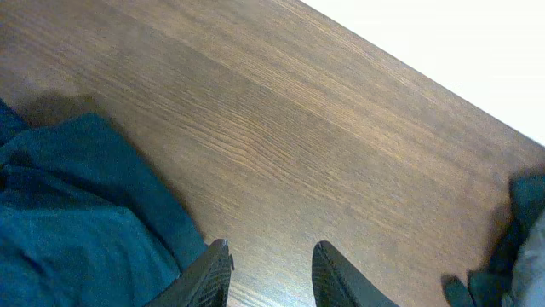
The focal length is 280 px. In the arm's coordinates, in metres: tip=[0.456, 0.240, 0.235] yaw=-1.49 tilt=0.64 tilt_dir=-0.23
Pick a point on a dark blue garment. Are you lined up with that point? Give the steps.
Dark blue garment: pixel (100, 241)
Where the gripper would land if lowered vertically: (225, 217)
Offset right in the image ≈ -0.124 m
Offset up in the image ≈ -0.022 m
Image right, in the arm's axes = (cos(yaw), sin(yaw)) = (cos(-1.49), sin(-1.49)) = (0.081, -0.997)
Image up, in the arm's axes = (-sin(yaw), cos(yaw)) = (0.997, 0.081)
Move = offset right × image right + offset up × image up = -0.124 × (0.081, -0.997) + (-0.022) × (0.997, 0.081) = (-0.032, 0.122) m
New position = tip + move = (0.456, 0.240) + (-0.032, 0.122) = (0.424, 0.362) m
Length of the move = √((-0.032)² + 0.122²) = 0.126 m
Lined up (within 0.02 m)? 0.126 ≥ 0.02, so no
